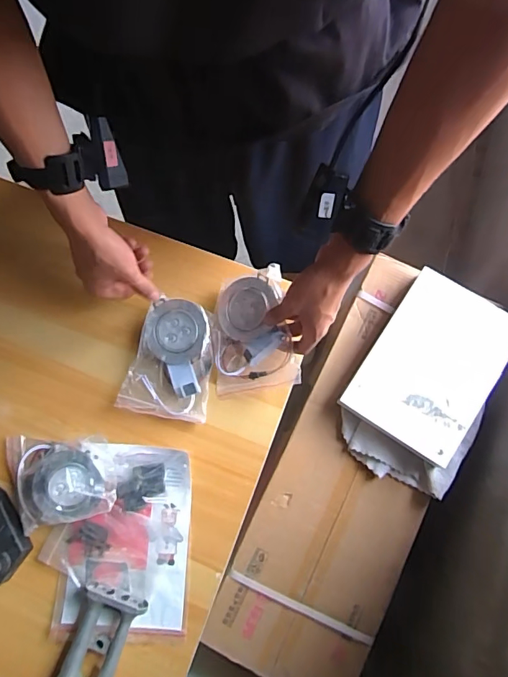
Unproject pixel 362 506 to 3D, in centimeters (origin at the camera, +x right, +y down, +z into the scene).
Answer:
(19.1, 29.4, 81.5)

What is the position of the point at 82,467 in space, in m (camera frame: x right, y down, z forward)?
(-0.202, 0.153, 0.549)

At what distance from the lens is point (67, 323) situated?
24.90 inches

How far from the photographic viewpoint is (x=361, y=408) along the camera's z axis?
0.787 metres

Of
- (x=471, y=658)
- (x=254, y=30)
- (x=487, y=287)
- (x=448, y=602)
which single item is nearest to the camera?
(x=254, y=30)

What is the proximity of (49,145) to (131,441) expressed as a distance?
35.0 cm

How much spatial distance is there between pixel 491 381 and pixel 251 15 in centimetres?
69.2

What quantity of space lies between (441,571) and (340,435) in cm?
29.8

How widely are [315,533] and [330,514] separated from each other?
42 mm

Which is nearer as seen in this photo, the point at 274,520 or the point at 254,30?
the point at 254,30

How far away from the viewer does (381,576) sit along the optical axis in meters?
0.787

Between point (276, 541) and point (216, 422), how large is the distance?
334 mm

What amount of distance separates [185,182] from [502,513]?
676mm

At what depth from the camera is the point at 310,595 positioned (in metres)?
0.783

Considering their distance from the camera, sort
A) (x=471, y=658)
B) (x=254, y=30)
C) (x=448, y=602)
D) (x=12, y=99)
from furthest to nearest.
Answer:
(x=448, y=602) → (x=471, y=658) → (x=12, y=99) → (x=254, y=30)

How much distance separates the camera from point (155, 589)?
55.5 centimetres

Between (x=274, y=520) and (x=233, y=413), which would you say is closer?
(x=233, y=413)

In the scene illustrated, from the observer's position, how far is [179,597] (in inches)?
21.87

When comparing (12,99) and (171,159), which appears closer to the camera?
(12,99)

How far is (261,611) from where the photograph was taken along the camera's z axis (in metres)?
0.781

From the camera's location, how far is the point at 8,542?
0.546 m

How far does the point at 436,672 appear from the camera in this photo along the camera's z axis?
2.479 feet

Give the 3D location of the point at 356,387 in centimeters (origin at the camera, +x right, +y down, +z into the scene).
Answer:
(17.5, 8.3, 79.1)
